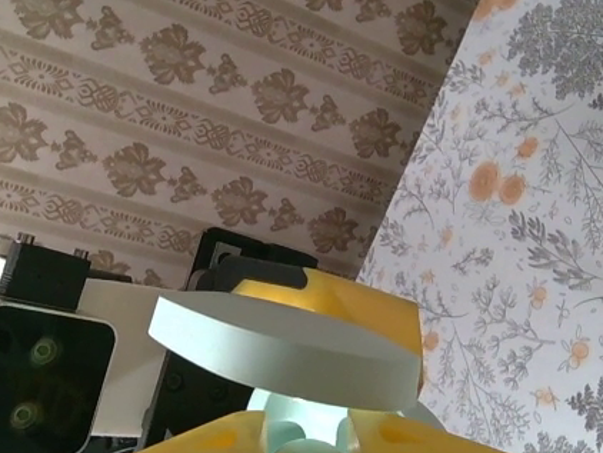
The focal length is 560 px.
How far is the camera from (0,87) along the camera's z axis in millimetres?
589

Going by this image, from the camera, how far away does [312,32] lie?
66.0cm

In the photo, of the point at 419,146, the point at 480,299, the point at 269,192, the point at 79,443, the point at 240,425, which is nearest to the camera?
the point at 240,425

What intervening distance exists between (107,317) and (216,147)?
525 mm

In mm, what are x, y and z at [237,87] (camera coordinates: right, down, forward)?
(-75, -164, 660)

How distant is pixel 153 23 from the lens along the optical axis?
0.609 metres

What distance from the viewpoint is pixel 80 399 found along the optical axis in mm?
162

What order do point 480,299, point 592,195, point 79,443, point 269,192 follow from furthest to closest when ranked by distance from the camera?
point 269,192 > point 480,299 > point 592,195 > point 79,443

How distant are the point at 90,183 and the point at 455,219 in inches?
16.29

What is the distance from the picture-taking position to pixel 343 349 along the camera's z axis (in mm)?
87

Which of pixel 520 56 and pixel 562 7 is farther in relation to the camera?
pixel 520 56

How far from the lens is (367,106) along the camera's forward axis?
28.07 inches

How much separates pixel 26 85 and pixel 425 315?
1.596ft

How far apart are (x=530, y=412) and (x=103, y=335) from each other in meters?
0.362

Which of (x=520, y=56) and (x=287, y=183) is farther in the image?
(x=287, y=183)

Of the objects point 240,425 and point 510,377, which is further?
point 510,377

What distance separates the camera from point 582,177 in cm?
43.4

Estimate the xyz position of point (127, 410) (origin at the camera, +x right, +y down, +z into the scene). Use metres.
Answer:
(-0.055, 0.059, 0.178)

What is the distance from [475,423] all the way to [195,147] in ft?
1.408

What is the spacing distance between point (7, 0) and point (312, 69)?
1.100ft

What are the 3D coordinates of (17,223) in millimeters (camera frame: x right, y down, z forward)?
(-330, -4, 644)

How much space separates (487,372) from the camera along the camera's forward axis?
0.470 meters

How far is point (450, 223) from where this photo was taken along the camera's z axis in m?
0.568
